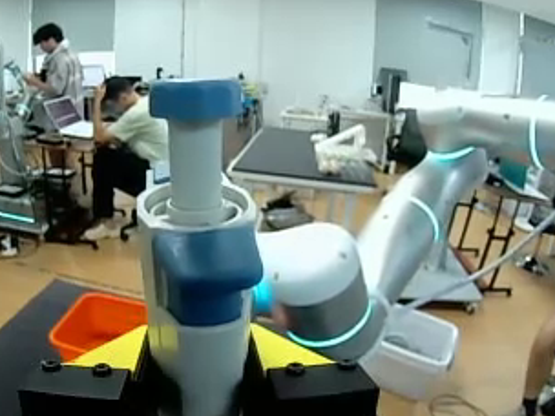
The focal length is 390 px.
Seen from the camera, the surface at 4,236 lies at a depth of 2266 mm.
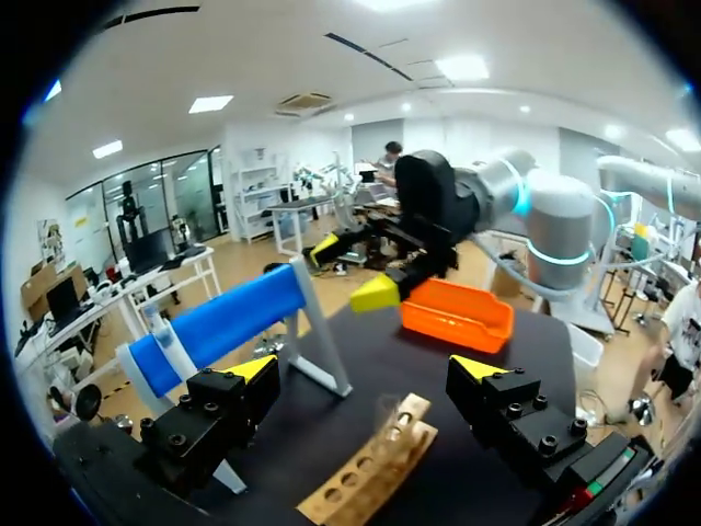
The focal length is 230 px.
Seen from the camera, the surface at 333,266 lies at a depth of 2829 mm.
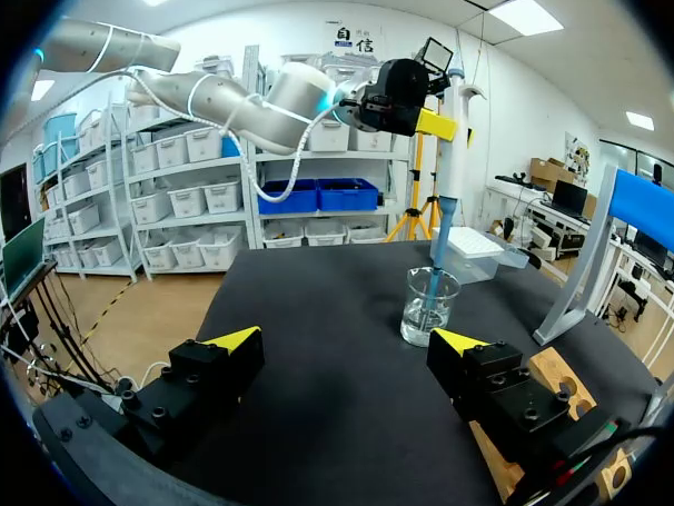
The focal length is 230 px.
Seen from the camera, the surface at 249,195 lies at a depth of 1552 mm.
